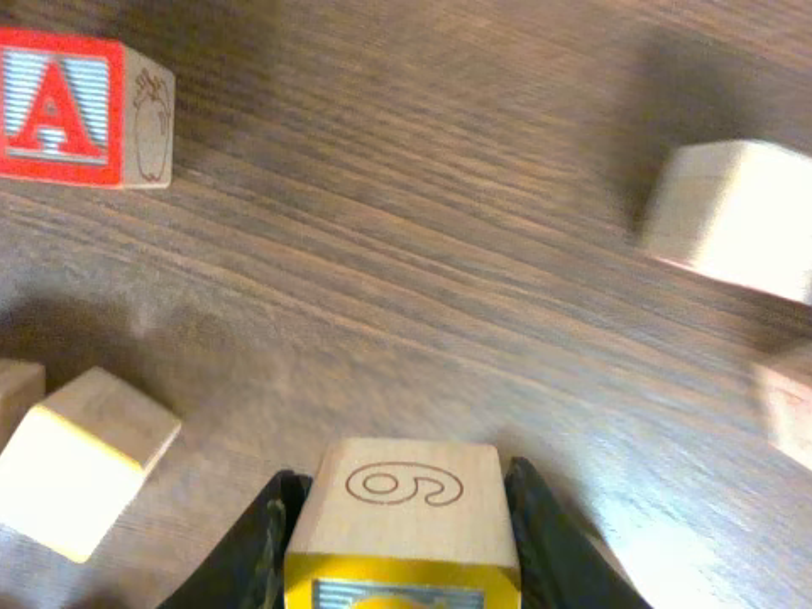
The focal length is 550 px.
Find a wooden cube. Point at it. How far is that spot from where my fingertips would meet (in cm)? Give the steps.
Where the fingertips would meet: pixel (386, 500), depth: about 9.5 cm
Wooden cube: pixel (401, 538), depth: about 7.4 cm
Ahead = object depth - fingertip depth = 7.4 - 9.5 = -2.1 cm
Right of the fingertips: about 0.2 cm
Down from the fingertips: about -0.2 cm
Distance = sqrt(ahead^2 + right^2 + down^2) = sqrt((-2.1)^2 + 0.2^2 + (-0.2)^2) = 2.1 cm
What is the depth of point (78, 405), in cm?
13.6
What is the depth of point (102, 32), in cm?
13.6
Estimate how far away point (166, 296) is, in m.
0.151
